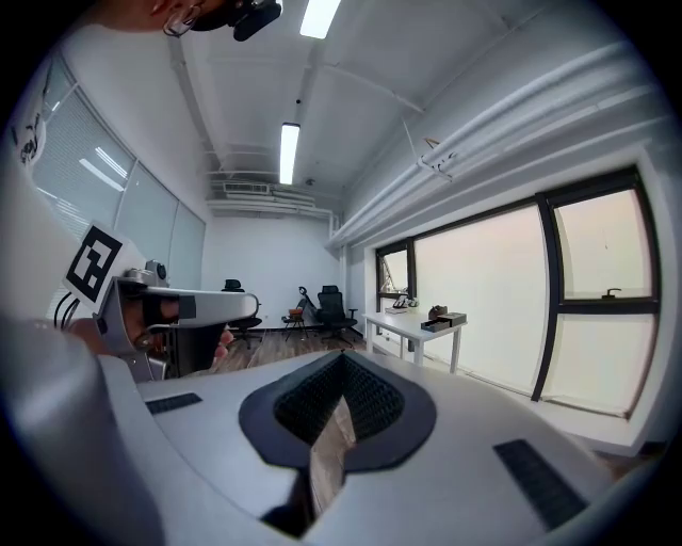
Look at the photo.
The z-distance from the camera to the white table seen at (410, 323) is 1.31 meters.
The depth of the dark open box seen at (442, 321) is 1.14 meters.
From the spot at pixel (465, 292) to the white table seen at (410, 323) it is 0.80 meters.
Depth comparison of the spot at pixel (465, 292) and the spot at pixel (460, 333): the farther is the spot at pixel (465, 292).
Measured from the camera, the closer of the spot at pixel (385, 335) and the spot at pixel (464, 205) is the spot at pixel (464, 205).
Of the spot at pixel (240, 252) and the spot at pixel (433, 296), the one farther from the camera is the spot at pixel (240, 252).
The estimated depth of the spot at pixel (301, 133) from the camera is 1.96 meters.
